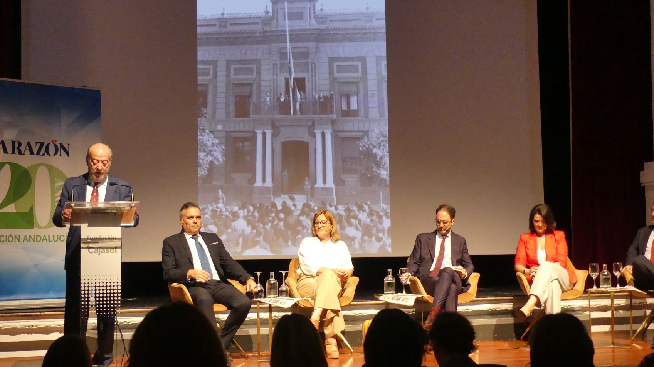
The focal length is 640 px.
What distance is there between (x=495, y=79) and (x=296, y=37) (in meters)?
2.13

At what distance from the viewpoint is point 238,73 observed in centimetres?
634

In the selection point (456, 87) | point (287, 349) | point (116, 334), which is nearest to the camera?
point (287, 349)

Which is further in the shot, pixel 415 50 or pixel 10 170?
pixel 415 50

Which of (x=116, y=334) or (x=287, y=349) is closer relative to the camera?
(x=287, y=349)

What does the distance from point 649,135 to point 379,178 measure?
2.89m

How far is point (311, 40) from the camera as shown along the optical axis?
6.41 meters

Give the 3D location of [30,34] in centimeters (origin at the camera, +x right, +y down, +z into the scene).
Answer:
(-280, -140, 601)

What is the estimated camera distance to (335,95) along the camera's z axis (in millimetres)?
6435

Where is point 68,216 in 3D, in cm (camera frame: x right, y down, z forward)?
(-139, 18, 344)

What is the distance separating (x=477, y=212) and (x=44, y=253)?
4145 millimetres

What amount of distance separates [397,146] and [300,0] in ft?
5.80

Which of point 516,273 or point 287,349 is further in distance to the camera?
point 516,273

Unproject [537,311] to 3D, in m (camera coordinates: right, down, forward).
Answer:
(1.83, 1.12, 5.62)

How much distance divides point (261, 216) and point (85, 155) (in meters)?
1.75

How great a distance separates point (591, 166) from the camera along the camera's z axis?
6.67 meters

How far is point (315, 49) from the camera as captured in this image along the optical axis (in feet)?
21.0

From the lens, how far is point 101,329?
3.77 meters

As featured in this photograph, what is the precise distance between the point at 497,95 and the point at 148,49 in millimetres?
3589

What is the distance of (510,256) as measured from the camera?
6799 mm

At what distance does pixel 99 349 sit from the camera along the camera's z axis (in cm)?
384

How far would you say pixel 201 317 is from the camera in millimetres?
1295

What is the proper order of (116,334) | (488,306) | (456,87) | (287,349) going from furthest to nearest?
1. (456,87)
2. (488,306)
3. (116,334)
4. (287,349)
